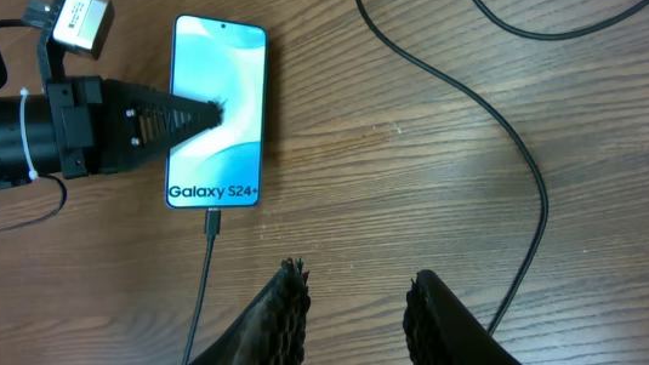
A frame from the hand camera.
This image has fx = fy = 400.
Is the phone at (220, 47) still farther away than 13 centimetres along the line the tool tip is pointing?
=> yes
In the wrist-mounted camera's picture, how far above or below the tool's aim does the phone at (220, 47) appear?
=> up 0.8 centimetres
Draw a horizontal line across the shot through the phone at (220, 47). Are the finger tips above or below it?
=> below
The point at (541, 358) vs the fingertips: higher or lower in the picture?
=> lower
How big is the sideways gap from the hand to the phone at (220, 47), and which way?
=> left 12.6 centimetres
